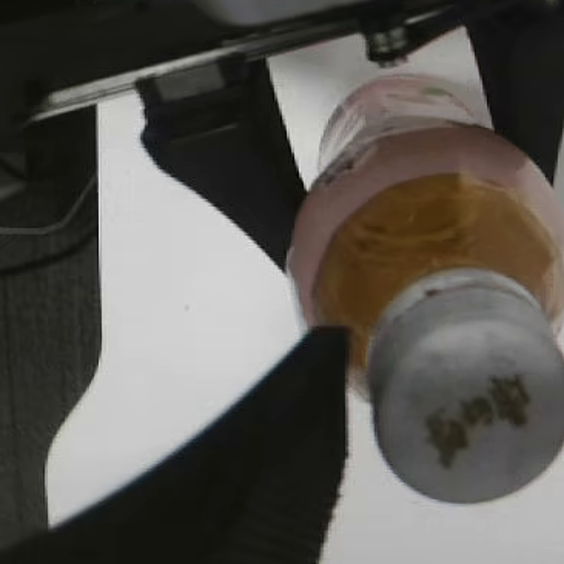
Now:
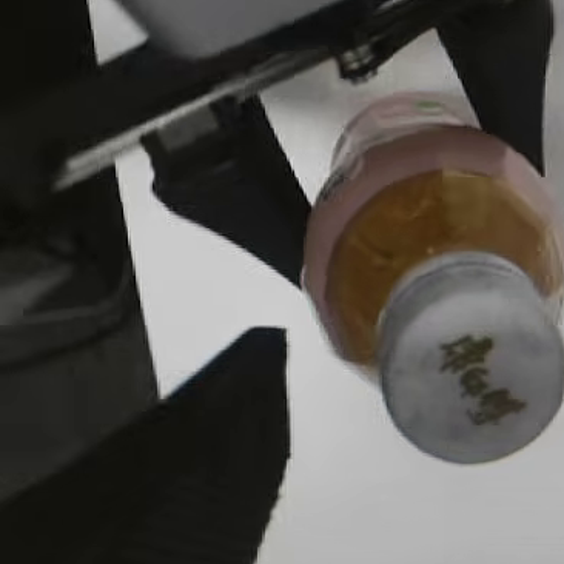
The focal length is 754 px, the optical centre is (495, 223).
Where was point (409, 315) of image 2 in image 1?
[414, 338]
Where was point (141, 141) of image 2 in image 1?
[136, 85]
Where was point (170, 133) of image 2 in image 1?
[169, 82]
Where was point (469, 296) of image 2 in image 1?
[483, 327]
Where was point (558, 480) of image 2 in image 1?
hidden
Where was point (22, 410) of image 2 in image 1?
out of view
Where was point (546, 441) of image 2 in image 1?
hidden
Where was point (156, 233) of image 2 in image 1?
[131, 182]
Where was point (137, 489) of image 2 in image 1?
on the gripper
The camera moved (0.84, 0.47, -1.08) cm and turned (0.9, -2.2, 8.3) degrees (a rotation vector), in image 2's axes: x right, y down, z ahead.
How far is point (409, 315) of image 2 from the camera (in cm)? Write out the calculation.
Match in image 1: (414, 338)
Lens distortion: small
With the camera's turn undone = (414, 338) rotated by (-0.9, 2.2, -8.3) degrees = (461, 358)
Disparity in x = 461 - 409 = 52 px
Pixels from centre = 461 - 495 = -34 px
Depth = (focal length * move right - pixels from centre * move ahead) / disparity = (754 * 0.84 - (-34) * (-1.08)) / 52 = (633.36 - 36.72) / 52 = 596.64 / 52 = 11.5 cm
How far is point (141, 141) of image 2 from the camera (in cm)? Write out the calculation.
Match in image 1: (136, 85)
Lens distortion: small
With the camera's turn undone = (136, 85) rotated by (-0.9, 2.2, -8.3) degrees = (157, 150)
Disparity in x = 157 - 141 = 16 px
Pixels from centre = 157 - 495 = -338 px
Depth = (focal length * move right - pixels from centre * move ahead) / disparity = (754 * 0.84 - (-338) * (-1.08)) / 16 = (633.36 - 365.04) / 16 = 268.32 / 16 = 16.8 cm
